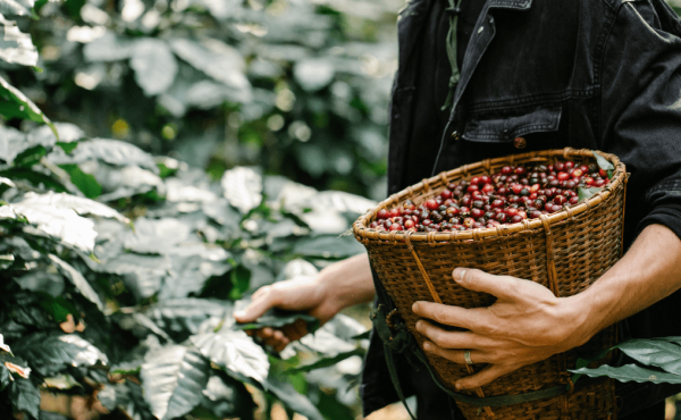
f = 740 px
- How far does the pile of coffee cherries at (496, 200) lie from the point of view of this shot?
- Around 85.1 cm.
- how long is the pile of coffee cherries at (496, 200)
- I'd say 28.0 cm.
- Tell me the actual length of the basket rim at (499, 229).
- Probably 29.3 cm.
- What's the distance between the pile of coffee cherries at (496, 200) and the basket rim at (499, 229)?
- roughly 11.5 cm
